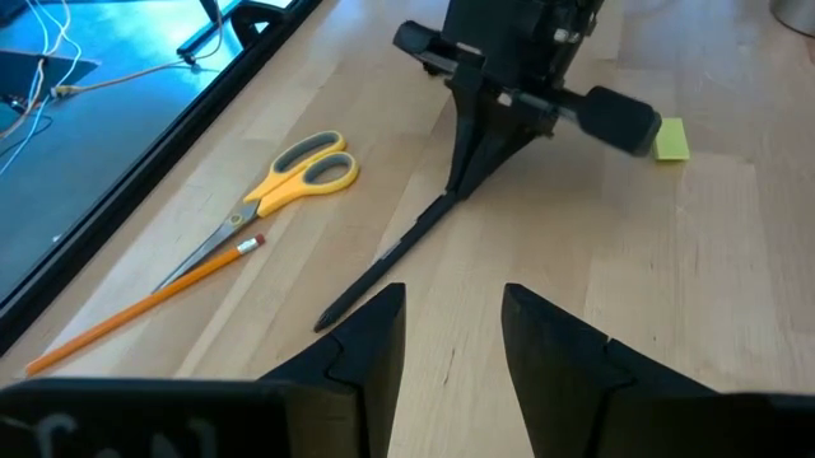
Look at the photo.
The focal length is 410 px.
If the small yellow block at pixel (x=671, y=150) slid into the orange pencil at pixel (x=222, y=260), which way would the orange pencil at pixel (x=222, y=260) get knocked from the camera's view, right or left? Left.
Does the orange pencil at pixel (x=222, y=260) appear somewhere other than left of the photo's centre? No.
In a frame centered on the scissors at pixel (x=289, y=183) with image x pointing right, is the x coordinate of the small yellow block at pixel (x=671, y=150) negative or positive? Positive.
